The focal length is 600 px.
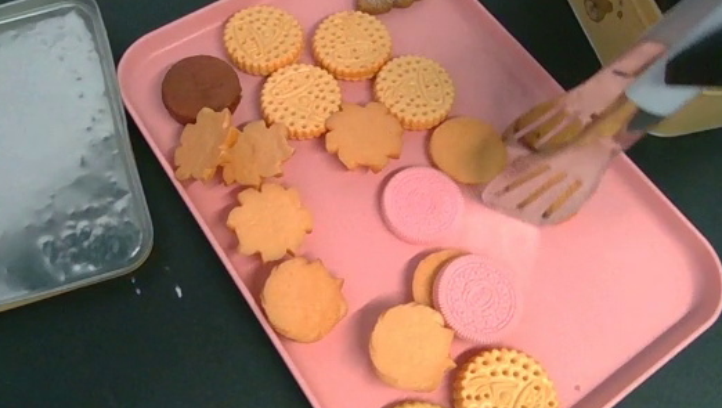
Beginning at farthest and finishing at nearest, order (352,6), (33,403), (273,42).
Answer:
1. (352,6)
2. (273,42)
3. (33,403)

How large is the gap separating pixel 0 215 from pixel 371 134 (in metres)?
0.202

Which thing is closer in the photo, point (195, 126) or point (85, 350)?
point (85, 350)

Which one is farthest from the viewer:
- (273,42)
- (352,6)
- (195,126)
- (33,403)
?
(352,6)

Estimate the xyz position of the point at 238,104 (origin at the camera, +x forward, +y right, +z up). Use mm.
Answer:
(336, -70, 57)

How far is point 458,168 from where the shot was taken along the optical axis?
336 millimetres

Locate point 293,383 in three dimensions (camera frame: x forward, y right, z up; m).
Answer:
(0.289, -0.033, -0.087)

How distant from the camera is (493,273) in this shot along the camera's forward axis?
1.012ft

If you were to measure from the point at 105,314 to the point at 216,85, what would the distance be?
0.446 feet

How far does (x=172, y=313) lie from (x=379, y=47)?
0.631 ft

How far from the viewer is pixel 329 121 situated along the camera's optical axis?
33.3 cm

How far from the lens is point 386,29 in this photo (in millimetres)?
376

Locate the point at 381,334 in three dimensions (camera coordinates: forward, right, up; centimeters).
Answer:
(28.6, 0.9, -6.1)

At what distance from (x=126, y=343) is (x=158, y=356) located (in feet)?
0.057

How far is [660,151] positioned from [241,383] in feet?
0.891

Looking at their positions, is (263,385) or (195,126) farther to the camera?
(195,126)

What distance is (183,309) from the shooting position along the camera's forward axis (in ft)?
0.974

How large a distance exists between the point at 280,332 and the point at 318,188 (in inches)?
3.30

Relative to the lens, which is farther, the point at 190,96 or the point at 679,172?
the point at 679,172

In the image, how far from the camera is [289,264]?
0.960 ft

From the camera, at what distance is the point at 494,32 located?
0.378m

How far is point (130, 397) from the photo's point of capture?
0.278 m

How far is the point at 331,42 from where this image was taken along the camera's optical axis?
0.357 meters
